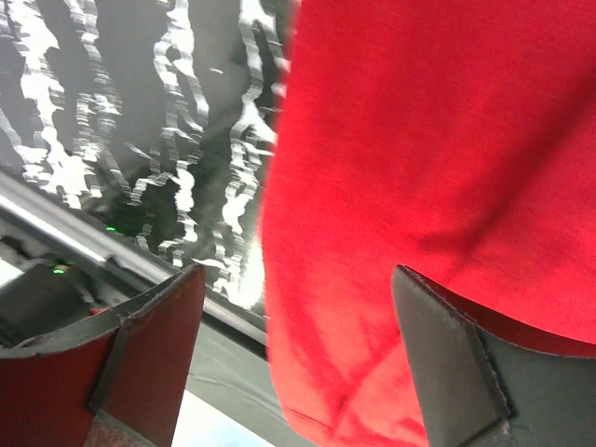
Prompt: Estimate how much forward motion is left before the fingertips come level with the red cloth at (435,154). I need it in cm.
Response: 3.2

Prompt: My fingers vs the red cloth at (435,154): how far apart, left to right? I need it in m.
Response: 0.054 right

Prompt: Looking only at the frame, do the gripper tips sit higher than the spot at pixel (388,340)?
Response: yes

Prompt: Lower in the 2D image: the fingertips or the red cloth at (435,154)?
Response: the fingertips

